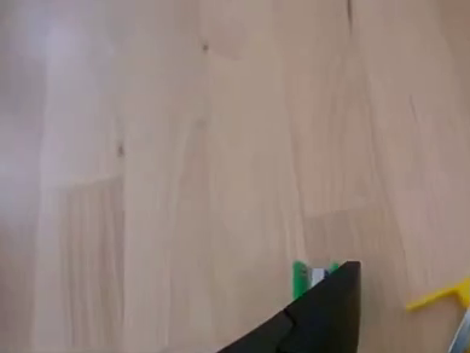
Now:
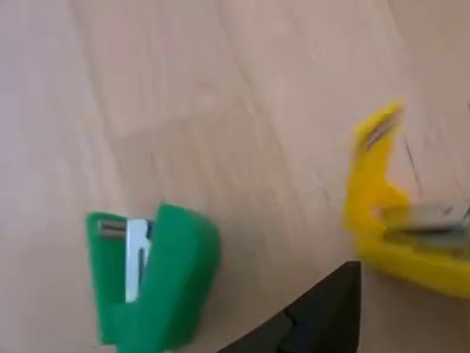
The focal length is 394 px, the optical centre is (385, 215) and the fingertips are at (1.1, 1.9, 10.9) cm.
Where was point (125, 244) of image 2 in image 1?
[308, 282]
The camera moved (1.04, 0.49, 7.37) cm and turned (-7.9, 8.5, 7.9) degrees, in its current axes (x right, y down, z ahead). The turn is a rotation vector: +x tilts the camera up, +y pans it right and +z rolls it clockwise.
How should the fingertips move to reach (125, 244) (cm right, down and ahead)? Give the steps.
In image 1: (308, 282)
Lens distortion: small
Corrected for the turn = (308, 282) rotated by (7.9, -8.5, -7.9) degrees = (254, 243)
Disparity in x = 254 - 125 = 129 px
Pixels from centre = 254 - 385 = -131 px
Depth = (focal length * move right - pixels from centre * move ahead) / disparity = (394 * 1.04 - (-131) * 7.37) / 129 = (409.76 - (-965.47)) / 129 = 1375.23 / 129 = 10.7 cm
Right of the camera = (x - centre x) * depth / focal length = (125 - 385) * 10.7 / 394 = -7.1 cm
Down from the camera = (y - centre y) * depth / focal length = (244 - 215) * 10.7 / 394 = 0.8 cm
From the fingertips = (right, down, depth) - fingertips = (-7.1, 0.8, 10.7) - (1.1, 1.9, 10.9) = (-8.2, -1.1, -0.2) cm
Would closing now pinch that exact spot? no
